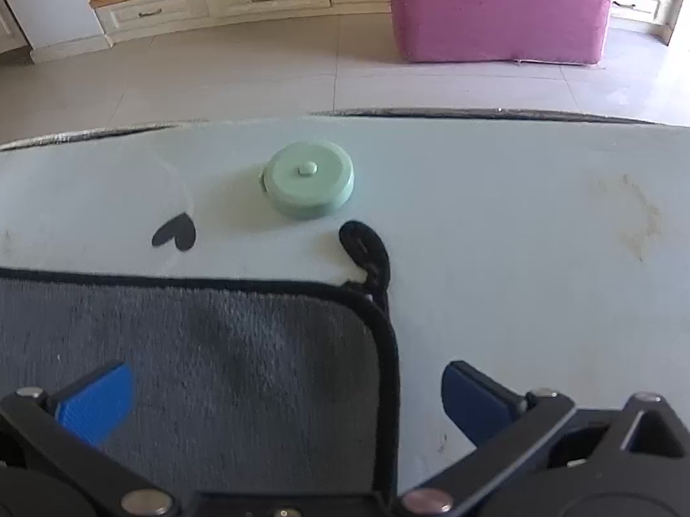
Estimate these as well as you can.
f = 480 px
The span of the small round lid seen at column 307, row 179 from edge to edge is 2in.
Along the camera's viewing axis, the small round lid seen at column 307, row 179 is 10in out.
